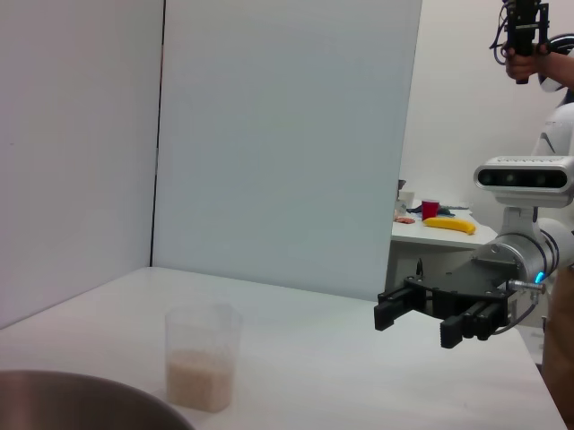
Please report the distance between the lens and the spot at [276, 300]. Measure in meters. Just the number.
0.813
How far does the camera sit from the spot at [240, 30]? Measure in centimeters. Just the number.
85.1
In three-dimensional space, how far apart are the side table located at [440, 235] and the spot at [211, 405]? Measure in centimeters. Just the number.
143.8
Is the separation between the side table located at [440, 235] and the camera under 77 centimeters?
No.
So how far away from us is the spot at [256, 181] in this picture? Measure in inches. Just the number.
34.8
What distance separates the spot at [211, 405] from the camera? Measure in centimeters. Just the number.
48.1
